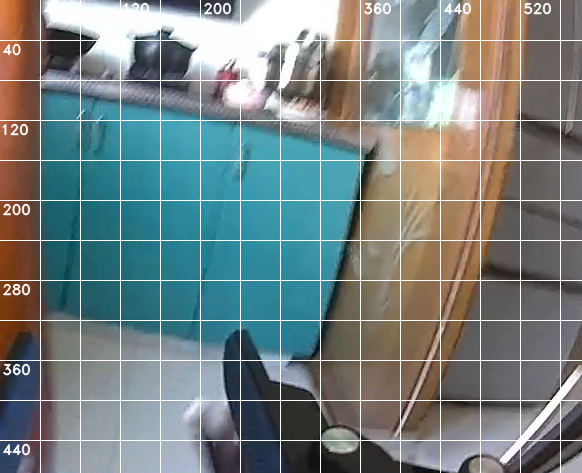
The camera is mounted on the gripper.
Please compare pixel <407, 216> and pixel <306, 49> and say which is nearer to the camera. Pixel <407, 216>
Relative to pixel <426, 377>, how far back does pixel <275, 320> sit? 1.8 ft
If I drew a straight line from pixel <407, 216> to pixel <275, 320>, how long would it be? 1.8 ft
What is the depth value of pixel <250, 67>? 5.9 ft
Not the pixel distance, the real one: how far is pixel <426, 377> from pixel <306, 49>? 3.8 ft
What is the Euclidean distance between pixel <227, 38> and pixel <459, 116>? 3.4 ft
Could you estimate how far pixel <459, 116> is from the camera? 3.5 ft
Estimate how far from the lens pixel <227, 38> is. 5.8 ft
